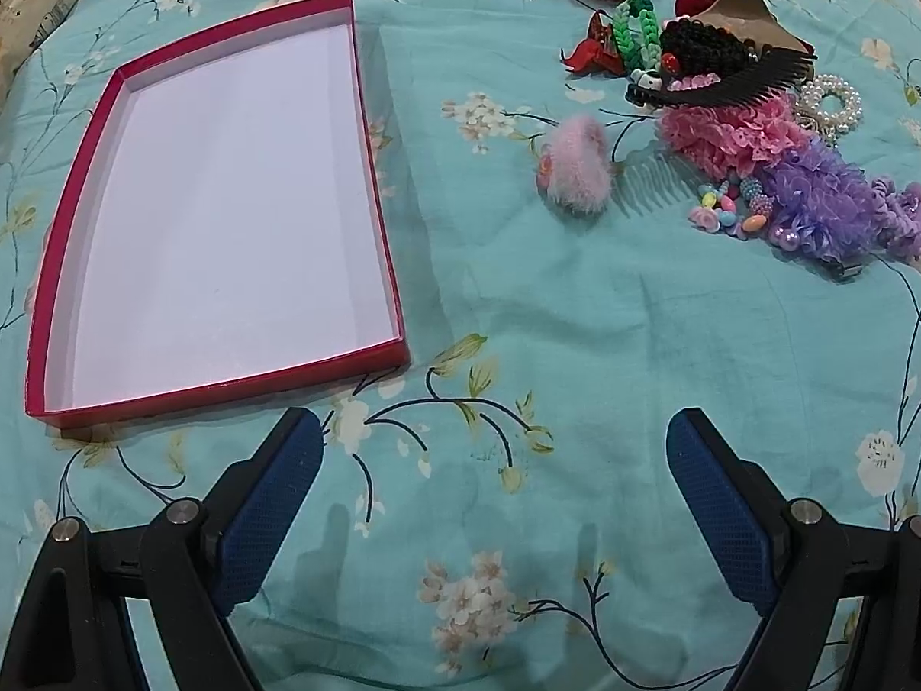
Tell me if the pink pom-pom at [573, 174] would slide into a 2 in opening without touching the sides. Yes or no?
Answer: Yes
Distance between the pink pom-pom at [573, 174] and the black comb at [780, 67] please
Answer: About 6 in
